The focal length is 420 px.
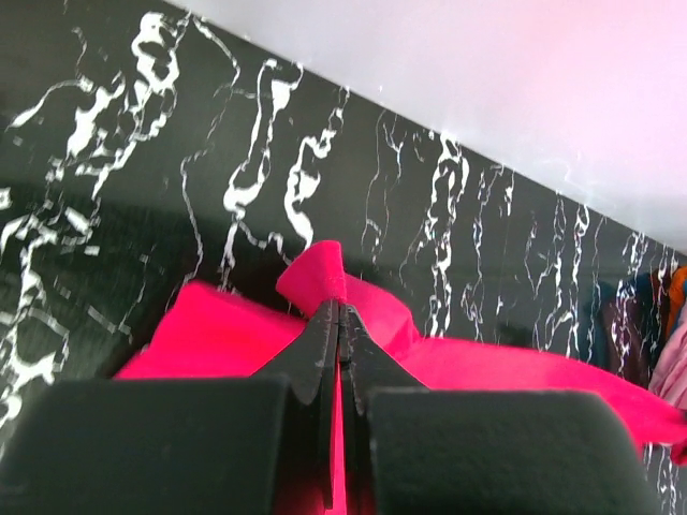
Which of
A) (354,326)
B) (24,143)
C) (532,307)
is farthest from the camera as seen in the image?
(532,307)

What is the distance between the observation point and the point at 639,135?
0.996 feet

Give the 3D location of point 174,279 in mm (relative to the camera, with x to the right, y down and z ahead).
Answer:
(-98, 10, 240)

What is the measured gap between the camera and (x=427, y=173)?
0.344 m

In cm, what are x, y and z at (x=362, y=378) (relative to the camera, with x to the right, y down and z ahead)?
(0.3, 2.3, 8.2)

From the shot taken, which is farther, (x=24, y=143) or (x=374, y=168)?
(x=374, y=168)

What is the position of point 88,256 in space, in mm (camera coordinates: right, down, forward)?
(-134, -2, 217)

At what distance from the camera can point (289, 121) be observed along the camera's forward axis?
278 mm

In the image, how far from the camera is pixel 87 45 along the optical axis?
0.216 m

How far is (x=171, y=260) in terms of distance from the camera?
23.9 centimetres

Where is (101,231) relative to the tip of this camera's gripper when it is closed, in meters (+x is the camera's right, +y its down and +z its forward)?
(-0.127, -0.035, 0.071)

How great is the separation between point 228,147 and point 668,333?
64.9 centimetres

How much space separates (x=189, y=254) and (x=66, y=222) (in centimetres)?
6.3

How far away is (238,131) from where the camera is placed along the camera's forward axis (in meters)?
0.259

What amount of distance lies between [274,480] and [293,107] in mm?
276

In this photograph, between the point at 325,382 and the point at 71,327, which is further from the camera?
the point at 71,327

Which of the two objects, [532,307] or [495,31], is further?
[532,307]

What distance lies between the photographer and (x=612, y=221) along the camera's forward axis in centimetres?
50.8

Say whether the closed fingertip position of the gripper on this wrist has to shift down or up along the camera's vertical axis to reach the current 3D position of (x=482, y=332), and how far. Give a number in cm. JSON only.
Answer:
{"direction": "down", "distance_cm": 4.5}

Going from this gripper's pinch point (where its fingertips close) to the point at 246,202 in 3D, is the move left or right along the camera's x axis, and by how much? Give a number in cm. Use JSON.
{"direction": "left", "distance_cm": 6.0}

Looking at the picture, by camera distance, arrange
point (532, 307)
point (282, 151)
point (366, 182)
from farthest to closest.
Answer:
point (532, 307), point (366, 182), point (282, 151)

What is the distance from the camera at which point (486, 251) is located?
1.256 ft

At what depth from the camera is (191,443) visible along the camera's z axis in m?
0.030

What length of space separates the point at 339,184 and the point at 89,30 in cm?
16.7

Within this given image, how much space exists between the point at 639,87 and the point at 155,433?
0.311 meters

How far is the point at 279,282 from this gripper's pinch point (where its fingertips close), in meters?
0.118

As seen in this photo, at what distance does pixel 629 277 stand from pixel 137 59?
1.906 feet
